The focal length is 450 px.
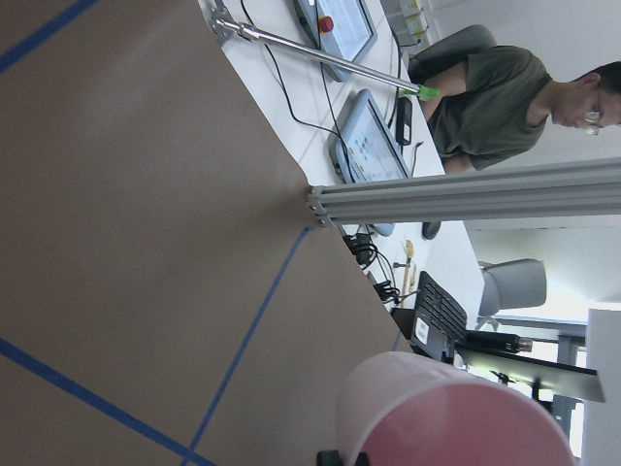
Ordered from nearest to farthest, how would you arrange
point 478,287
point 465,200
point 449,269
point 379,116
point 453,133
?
1. point 465,200
2. point 379,116
3. point 449,269
4. point 453,133
5. point 478,287

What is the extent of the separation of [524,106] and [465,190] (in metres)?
1.22

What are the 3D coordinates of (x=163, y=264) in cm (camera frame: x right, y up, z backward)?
(-15.8, -3.1, -48.4)

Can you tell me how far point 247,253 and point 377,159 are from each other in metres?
0.56

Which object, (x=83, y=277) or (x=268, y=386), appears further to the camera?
(x=268, y=386)

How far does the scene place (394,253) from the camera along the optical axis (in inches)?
46.44

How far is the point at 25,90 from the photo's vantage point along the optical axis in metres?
0.38

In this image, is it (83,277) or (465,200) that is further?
(465,200)

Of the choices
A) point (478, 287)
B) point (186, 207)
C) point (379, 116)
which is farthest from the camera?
point (478, 287)

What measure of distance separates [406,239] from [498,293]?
149.3cm

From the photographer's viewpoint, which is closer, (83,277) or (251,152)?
(83,277)

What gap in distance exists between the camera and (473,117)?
1602mm

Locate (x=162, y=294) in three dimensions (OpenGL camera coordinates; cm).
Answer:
(-15.8, -6.3, -48.2)

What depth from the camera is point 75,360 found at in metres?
0.41

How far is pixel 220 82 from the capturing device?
554 mm

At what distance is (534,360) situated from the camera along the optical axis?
1.05m

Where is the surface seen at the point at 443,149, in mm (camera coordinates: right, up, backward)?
(499, 325, -1695)

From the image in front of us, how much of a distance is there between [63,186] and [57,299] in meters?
0.10

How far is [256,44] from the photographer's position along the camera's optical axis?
2.497 feet

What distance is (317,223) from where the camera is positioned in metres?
0.71

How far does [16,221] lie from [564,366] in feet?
3.54

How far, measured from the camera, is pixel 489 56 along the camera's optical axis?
4.846ft

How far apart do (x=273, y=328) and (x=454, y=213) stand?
0.29 m
